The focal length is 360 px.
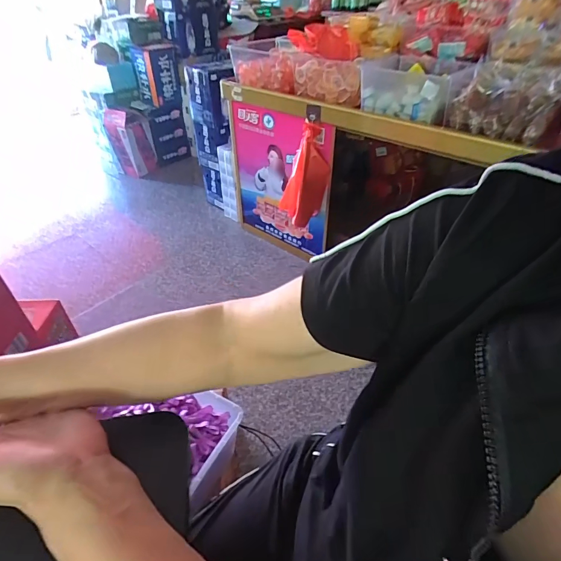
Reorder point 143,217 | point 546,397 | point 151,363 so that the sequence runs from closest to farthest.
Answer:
1. point 546,397
2. point 151,363
3. point 143,217

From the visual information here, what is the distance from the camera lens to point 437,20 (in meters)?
1.436

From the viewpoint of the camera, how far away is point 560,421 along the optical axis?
0.148 metres

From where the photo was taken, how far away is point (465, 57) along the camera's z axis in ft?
4.540

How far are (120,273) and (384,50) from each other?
1605mm

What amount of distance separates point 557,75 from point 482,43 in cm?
45.7

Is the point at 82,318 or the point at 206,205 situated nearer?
the point at 82,318

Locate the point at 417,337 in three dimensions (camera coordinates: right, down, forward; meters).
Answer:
(0.082, 0.034, 0.217)

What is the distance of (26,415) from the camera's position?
296 mm

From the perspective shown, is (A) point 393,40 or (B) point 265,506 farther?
(A) point 393,40

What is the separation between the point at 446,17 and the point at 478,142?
663mm

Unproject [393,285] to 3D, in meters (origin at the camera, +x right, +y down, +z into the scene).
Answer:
(0.069, 0.003, 0.222)

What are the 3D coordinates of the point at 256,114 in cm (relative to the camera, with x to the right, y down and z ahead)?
(-10.6, -74.0, 160.6)

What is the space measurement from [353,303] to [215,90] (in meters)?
1.819

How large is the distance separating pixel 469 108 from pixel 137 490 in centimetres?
132.4

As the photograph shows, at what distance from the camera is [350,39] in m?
1.609

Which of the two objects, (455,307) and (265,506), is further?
(265,506)

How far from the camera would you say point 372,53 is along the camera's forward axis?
1.619 m

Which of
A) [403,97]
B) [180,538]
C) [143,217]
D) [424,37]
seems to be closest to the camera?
[180,538]

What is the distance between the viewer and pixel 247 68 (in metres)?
1.574

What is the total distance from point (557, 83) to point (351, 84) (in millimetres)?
637

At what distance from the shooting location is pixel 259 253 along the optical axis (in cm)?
190.8

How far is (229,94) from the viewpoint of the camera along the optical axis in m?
1.614
